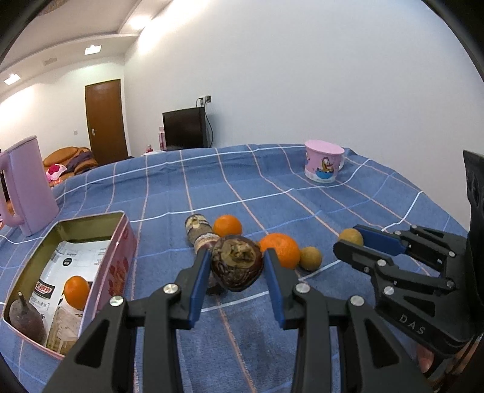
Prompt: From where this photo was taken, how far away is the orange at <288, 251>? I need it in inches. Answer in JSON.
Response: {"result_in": 6.8}

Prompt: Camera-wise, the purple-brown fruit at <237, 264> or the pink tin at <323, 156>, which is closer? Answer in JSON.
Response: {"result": "purple-brown fruit"}

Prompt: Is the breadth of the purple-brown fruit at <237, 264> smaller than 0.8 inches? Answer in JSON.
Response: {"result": false}

